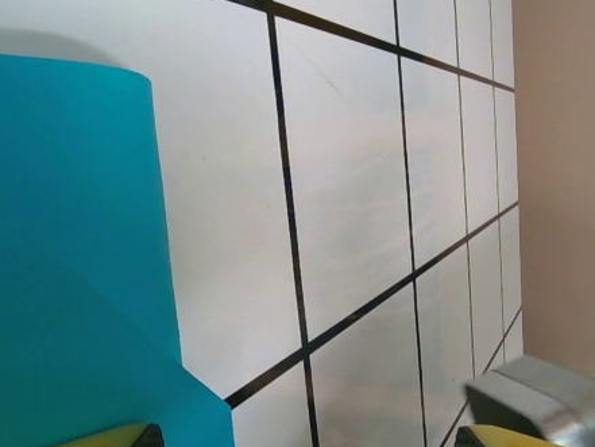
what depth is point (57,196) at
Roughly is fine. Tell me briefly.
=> Point (57,196) sits about 8 cm away.
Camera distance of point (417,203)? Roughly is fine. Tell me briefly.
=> About 25 cm from the camera.
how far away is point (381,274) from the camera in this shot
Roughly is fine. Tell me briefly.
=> Looks like 21 cm.
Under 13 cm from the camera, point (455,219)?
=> No.
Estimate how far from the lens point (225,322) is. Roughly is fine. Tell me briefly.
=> 13 cm.
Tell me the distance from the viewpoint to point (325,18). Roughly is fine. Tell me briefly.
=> Roughly 18 cm.
